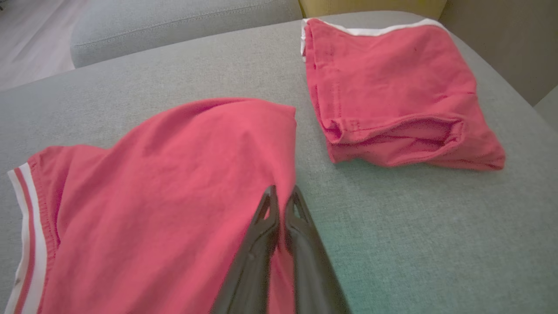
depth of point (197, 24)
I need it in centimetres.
roughly 45.6 cm

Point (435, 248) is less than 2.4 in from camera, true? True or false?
false

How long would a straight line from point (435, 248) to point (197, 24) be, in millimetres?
roughly 565 mm

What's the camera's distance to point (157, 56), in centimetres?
roughly 30.0 cm

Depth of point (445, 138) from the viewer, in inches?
roughly 5.8 in

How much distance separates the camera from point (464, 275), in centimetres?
roughly 13.7 cm

